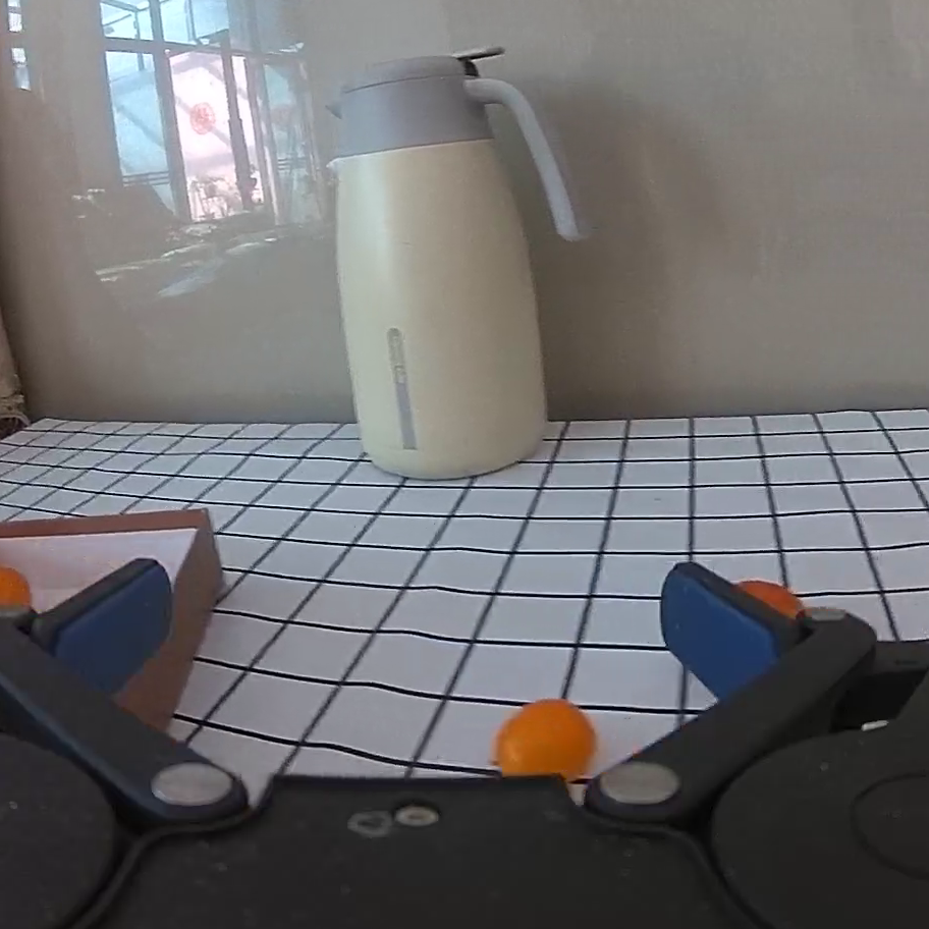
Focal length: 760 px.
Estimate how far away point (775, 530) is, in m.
0.37
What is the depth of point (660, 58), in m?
0.50
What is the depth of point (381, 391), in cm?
49.2
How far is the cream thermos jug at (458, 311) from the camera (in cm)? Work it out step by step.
True span: about 26.9 cm
Opposite edges: (452, 56), (462, 476)
Apparent span = sqrt((462 - 452)^2 + (476 - 56)^2) = 420 px
Distance from the camera = focal length * true span / apparent span = 760 * 26.9 / 420 = 48.7 cm
